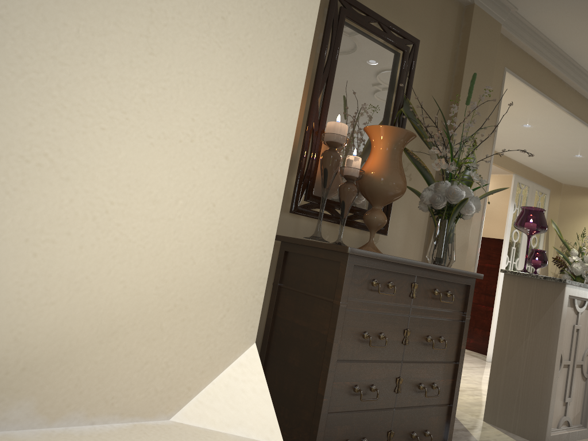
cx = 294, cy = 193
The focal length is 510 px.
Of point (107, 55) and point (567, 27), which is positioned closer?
point (107, 55)

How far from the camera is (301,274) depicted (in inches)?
74.6

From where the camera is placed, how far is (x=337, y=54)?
2.21 meters

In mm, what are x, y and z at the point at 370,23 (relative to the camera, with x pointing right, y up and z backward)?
(348, 775, -2325)

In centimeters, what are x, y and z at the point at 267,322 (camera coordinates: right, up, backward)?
(-10, -50, -198)

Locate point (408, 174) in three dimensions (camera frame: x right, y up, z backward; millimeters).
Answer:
(581, 93, -2580)

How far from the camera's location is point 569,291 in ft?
9.00

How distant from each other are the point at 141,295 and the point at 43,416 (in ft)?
0.36

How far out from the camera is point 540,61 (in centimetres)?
334

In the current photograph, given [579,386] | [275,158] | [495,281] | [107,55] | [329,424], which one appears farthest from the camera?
[495,281]

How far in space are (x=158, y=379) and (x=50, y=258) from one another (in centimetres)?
14

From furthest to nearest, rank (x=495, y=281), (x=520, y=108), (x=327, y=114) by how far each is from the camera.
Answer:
(x=495, y=281)
(x=520, y=108)
(x=327, y=114)

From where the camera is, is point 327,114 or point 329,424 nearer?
point 329,424

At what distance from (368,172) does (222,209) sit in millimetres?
1672

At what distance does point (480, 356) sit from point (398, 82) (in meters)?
3.98

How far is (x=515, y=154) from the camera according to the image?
5.04m

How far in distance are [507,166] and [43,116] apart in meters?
5.36

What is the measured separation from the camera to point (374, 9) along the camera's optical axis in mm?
2391

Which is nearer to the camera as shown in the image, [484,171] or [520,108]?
[484,171]

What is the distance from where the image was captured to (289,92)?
0.51 meters

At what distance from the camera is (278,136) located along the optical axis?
507 millimetres

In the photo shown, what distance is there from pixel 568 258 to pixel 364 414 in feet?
15.6

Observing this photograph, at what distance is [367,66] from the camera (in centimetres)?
237
